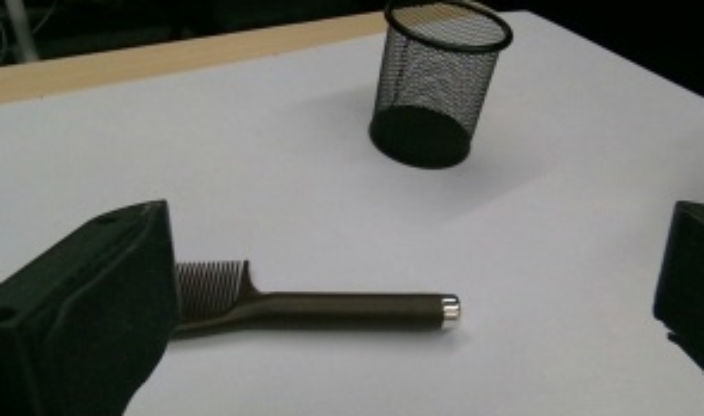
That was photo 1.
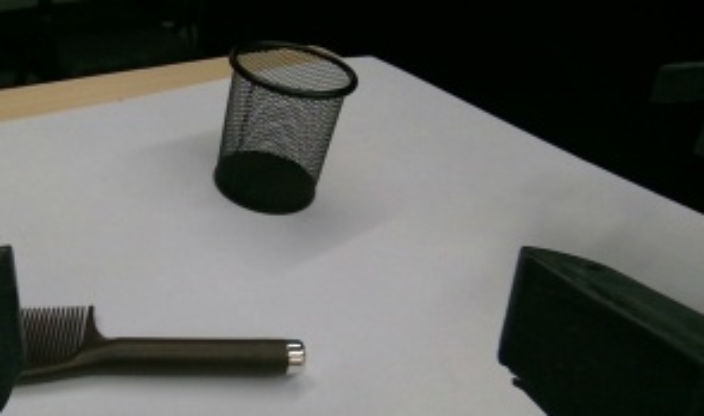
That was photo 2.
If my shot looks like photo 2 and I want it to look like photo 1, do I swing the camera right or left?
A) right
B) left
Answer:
B)
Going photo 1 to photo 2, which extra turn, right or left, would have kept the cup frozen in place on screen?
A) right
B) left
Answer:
B)
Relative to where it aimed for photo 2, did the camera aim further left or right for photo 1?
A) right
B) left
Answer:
B)
